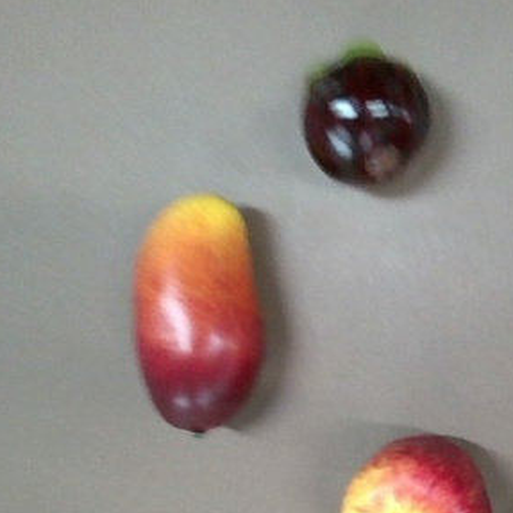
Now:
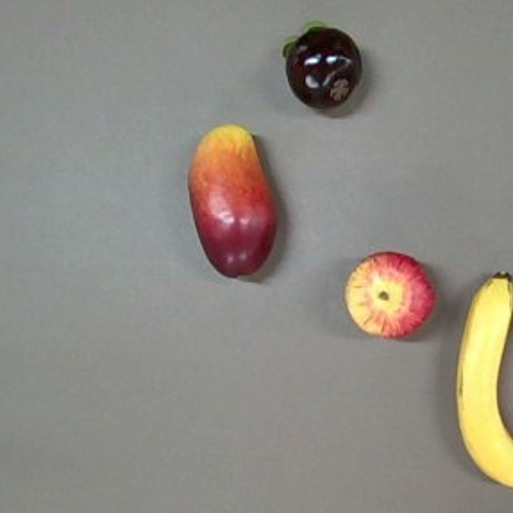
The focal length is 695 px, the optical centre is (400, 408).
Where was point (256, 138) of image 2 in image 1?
[253, 215]
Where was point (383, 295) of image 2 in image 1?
out of view
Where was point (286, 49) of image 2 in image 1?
[311, 83]
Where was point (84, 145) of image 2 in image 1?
[16, 190]
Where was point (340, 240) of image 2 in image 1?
[363, 389]
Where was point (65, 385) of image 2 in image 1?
out of view
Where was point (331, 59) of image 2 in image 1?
[376, 111]
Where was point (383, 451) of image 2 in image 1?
out of view
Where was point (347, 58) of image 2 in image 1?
[404, 109]
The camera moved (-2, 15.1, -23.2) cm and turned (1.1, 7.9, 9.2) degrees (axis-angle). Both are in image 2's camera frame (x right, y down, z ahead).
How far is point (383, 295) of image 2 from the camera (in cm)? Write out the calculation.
In image 1: out of view, so can't triangulate
Depth ~ 54.5 cm
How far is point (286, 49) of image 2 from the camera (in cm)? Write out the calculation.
In image 1: (311, 83)
Lens distortion: small
Without the rotation = (311, 83) rotated by (-1.1, -7.9, -9.2) degrees = (161, 115)
Parallax in x = 161 - 286 = -125 px
Pixels from centre = 161 - 400 = -239 px
Depth = (focal length * move right - pixels from centre * move ahead) / parallax = (695 * (-2) - (-239) * (-23.2)) / (-125) = (-1390 - 5544.8) / (-125) = -6934.8 / (-125) = 55.5 cm
